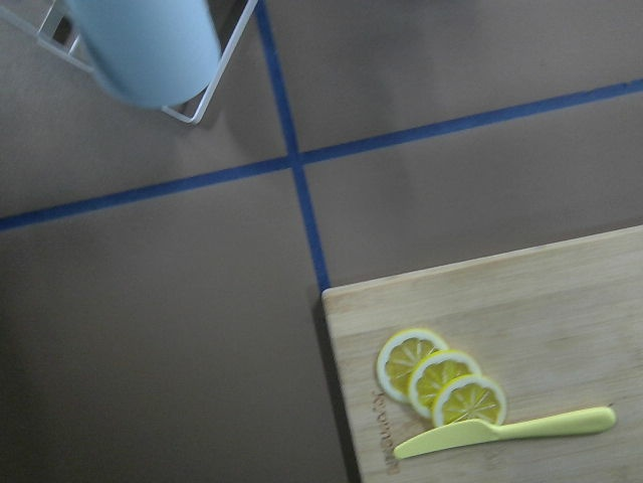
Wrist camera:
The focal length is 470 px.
Prompt: The spot at (157,283) is how far from the camera? Roughly is fine.
Response: 37 cm

Prompt: Where along the depth axis is the spot at (14,77), counting from the camera? Roughly is fine.
Response: 36 cm

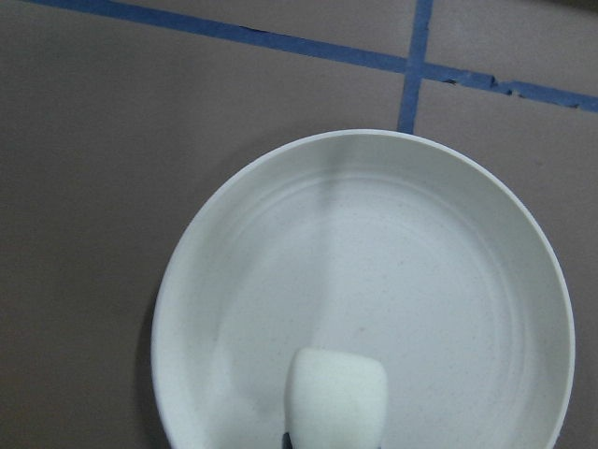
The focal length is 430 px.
Prompt: The spot at (378,268) is how far from the camera? Roughly is fine.
Response: 23 cm

Prompt: Where along the depth axis is the spot at (358,201), counting from the camera? Roughly is fine.
Response: 23 cm

